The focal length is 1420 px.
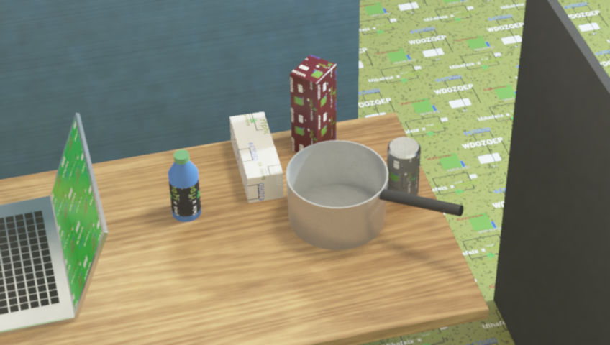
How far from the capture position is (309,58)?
290.7 centimetres

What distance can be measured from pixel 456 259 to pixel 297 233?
31.6 cm

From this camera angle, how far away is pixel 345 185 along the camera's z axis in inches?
114.81

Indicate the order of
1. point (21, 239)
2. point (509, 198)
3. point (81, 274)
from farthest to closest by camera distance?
1. point (509, 198)
2. point (21, 239)
3. point (81, 274)

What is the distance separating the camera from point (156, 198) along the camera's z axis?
2900 millimetres

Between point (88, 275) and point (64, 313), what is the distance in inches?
4.47

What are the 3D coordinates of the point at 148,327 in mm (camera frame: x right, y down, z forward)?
(-290, 287, 2637)

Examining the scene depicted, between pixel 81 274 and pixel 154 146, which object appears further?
pixel 154 146

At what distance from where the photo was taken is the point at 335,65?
289.0 cm

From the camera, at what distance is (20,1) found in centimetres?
306.9

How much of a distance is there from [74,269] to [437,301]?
0.685m

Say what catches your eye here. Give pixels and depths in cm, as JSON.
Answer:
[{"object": "box", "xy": [313, 103], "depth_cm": 288.3}, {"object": "laptop", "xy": [52, 244], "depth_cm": 278.7}]

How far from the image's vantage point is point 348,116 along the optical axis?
11.524 feet

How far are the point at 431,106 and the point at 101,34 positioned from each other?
131.6 cm

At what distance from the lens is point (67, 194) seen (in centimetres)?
277.2

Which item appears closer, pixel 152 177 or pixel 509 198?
pixel 152 177

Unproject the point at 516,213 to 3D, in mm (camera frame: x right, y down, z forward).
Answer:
(492, 96, 3305)

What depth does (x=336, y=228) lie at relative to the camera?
2741 mm
